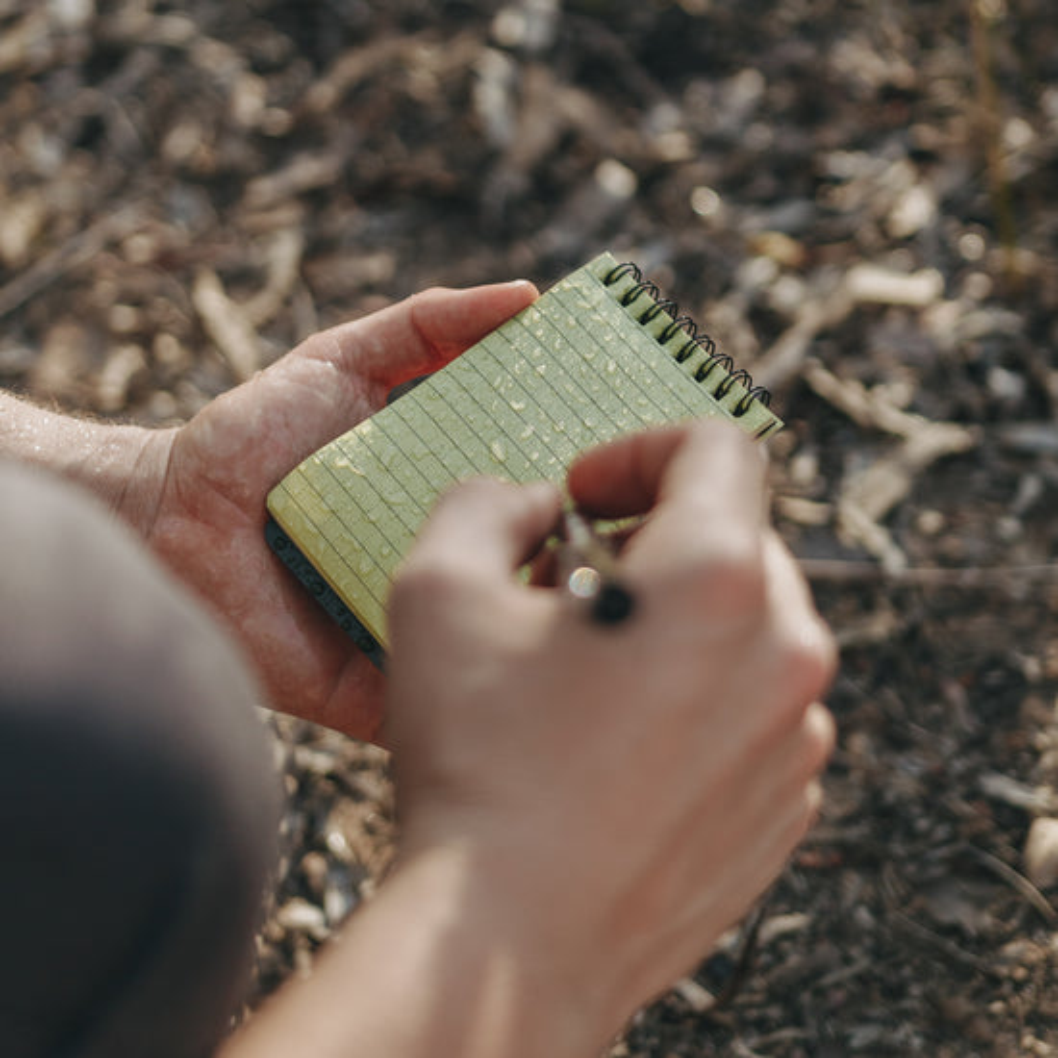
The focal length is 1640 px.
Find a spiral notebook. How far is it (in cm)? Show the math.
Position in the image: (499, 428)
Endpoints: (279, 554), (687, 320)
Apparent size = √((687 - 279)² + (554 - 320)²) = 470 px
Physical size ≈ 13.1 cm
Distance = focal length · physical size / apparent size = 1640 · 13.1 / 470 = 45.7 cm
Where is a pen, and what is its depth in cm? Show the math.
Position in the image: (591, 572)
Endpoints: (564, 510), (618, 624)
Apparent size = √((618 - 564)² + (624 - 510)²) = 126 px
Physical size ≈ 2.6 cm
Distance = focal length · physical size / apparent size = 1640 · 2.6 / 126 = 33.8 cm
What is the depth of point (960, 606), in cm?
54.4
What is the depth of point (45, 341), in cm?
63.4
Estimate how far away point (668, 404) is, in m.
0.453
